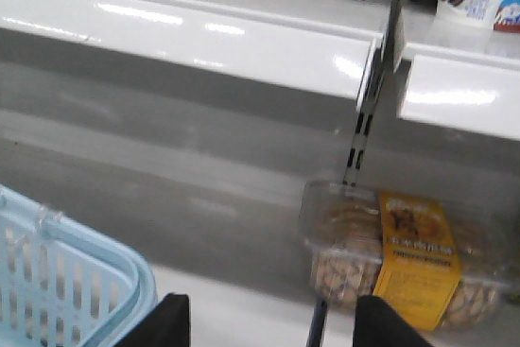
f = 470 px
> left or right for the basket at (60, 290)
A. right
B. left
B
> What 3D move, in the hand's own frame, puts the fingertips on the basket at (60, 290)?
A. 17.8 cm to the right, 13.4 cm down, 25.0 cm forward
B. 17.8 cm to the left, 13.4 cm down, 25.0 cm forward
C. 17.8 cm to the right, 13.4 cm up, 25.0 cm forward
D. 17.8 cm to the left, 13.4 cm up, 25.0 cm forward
B
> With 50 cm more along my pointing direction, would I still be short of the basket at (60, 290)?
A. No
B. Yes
A
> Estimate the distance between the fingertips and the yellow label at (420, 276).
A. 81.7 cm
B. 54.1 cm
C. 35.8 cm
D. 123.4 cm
C
